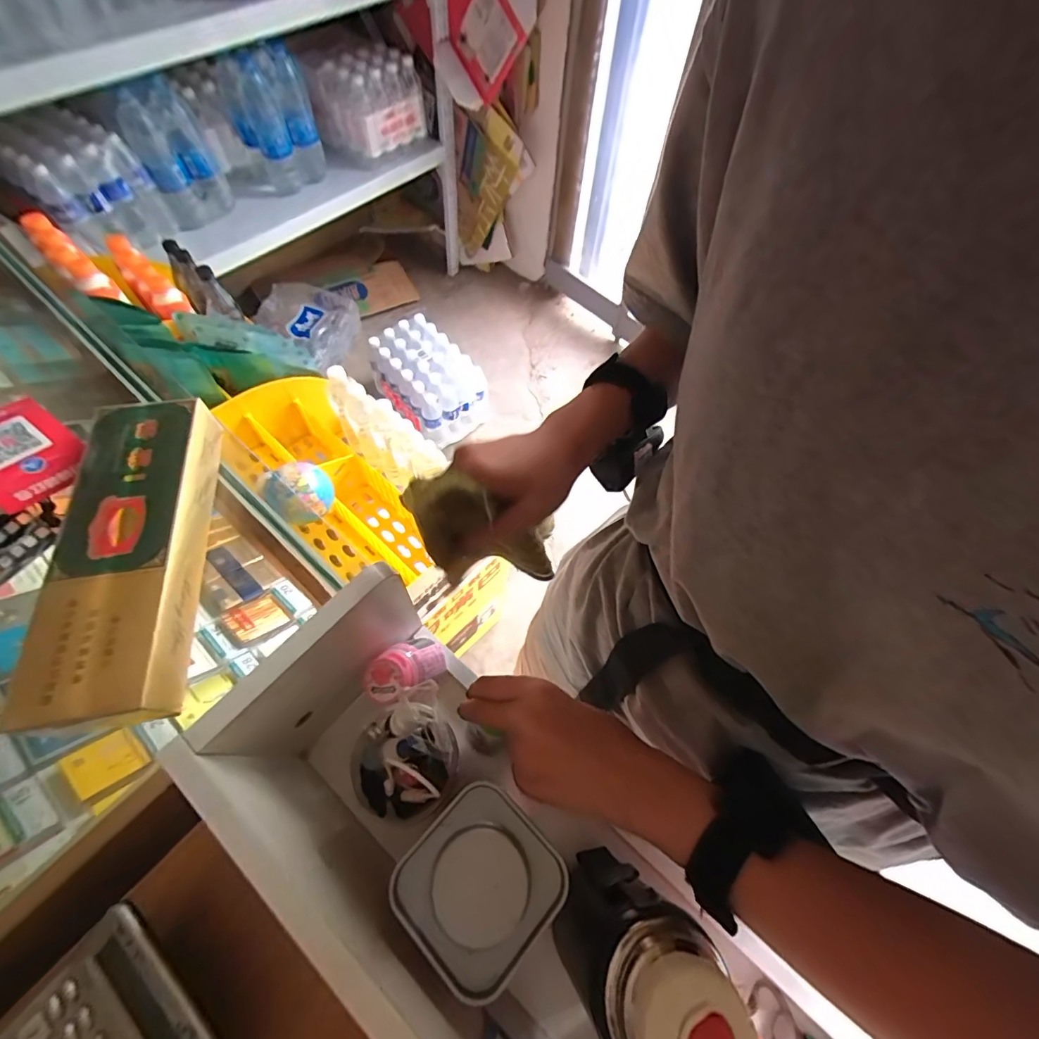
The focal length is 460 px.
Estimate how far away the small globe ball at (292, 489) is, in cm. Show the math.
Endpoints: (258, 492), (335, 492)
Actual size ≈ 12.2 cm
Size in pixels = 335 - 258 = 77 px
Distance from the camera = focal length · actual size / size in pixels = 460 · 12.2 / 77 = 72.9 cm
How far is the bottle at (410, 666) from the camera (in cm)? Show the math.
Endpoints: (365, 687), (443, 647)
Actual size ≈ 7.8 cm
Size in pixels = √((443 - 365)² + (687 - 647)²) = 88 px
Distance from the camera = focal length · actual size / size in pixels = 460 · 7.8 / 88 = 40.8 cm
